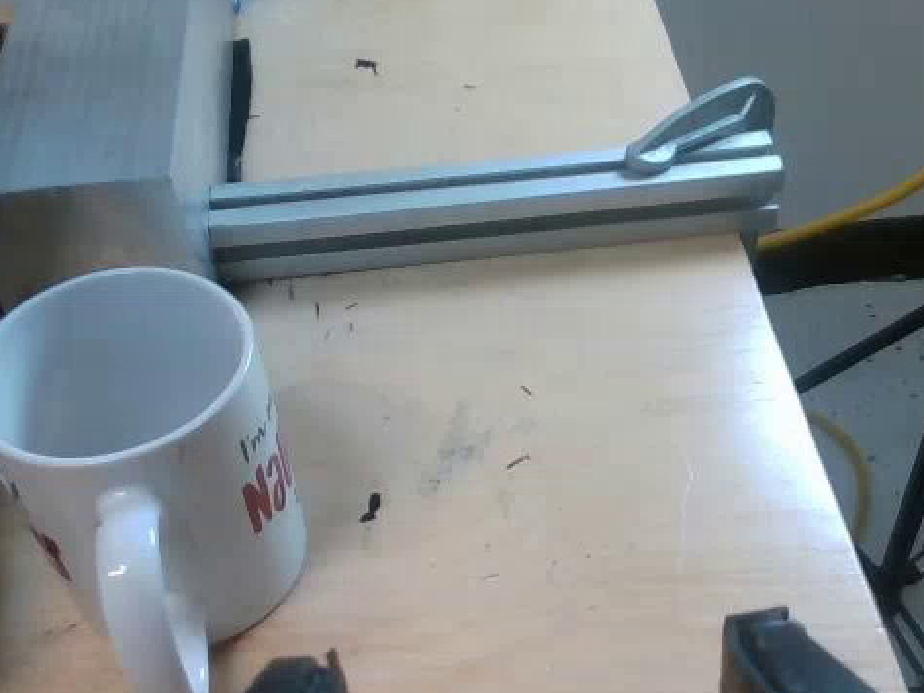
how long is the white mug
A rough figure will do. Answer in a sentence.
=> That's around 12 cm.
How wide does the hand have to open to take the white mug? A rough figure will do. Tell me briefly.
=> About 8 cm.
